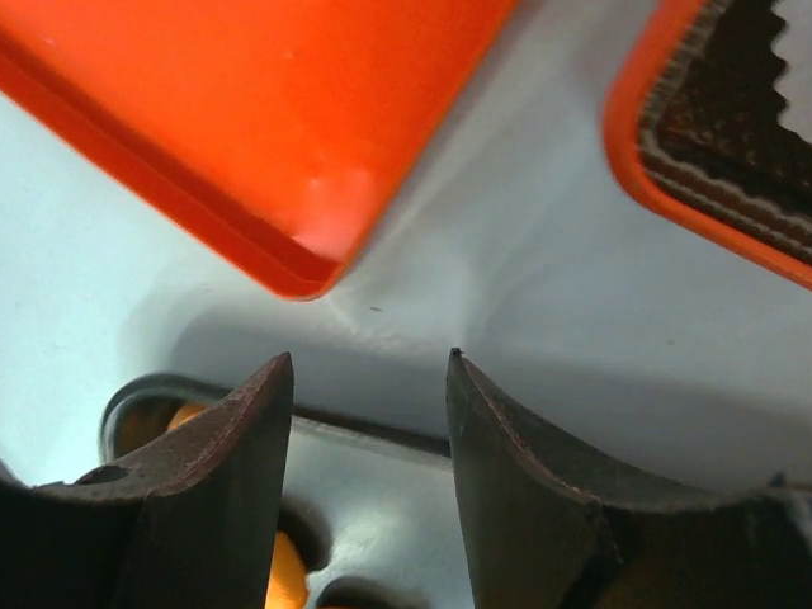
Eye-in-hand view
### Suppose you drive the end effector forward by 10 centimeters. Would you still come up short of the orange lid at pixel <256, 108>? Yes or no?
no

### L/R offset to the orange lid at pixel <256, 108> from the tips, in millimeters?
31 millimeters left or so.

